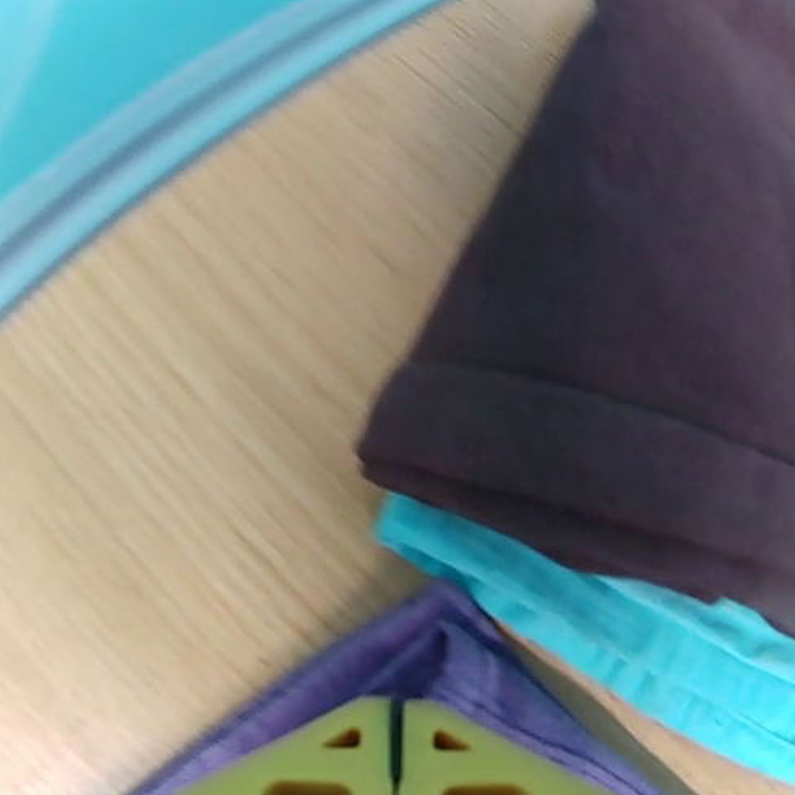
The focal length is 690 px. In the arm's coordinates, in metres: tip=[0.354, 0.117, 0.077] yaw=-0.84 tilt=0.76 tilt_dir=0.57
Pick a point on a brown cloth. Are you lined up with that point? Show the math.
Brown cloth: at (752, 351)
Where the gripper would land if lowered vertically: (369, 675)
Gap right in the picture ≈ 0.072 m
Gap up in the picture ≈ 0.066 m
Picture right, in the arm's axes = (cos(yaw), sin(yaw)) = (cos(-0.84), sin(-0.84)) = (0.667, -0.745)
Picture up, in the arm's axes = (-sin(yaw), cos(yaw)) = (0.745, 0.667)
Move = gap right × picture right + gap up × picture up = 0.072 × (0.667, -0.745) + 0.066 × (0.745, 0.667) = (0.097, -0.010) m
New position = tip + move = (0.354, 0.117) + (0.097, -0.010) = (0.451, 0.107) m
Distance to move = √(0.097² + (-0.010)²) = 0.098 m
Lined up (within 0.02 m)? 0.098 ≥ 0.02, so no
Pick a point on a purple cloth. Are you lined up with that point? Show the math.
Purple cloth: at (435, 649)
Where the gripper would land if lowered vertically: (369, 675)
Gap right in the picture ≈ 0.016 m
Gap up in the picture ≈ 0.006 m
Picture right, in the arm's axes = (cos(yaw), sin(yaw)) = (cos(-0.84), sin(-0.84)) = (0.667, -0.745)
Picture up, in the arm's axes = (-sin(yaw), cos(yaw)) = (0.745, 0.667)
Move = gap right × picture right + gap up × picture up = 0.016 × (0.667, -0.745) + 0.006 × (0.745, 0.667) = (0.015, -0.008) m
New position = tip + move = (0.354, 0.117) + (0.015, -0.008) = (0.369, 0.109) m
Distance to move = √(0.015² + (-0.008)²) = 0.017 m
Lined up (within 0.02 m)? 0.017 < 0.02, so yes
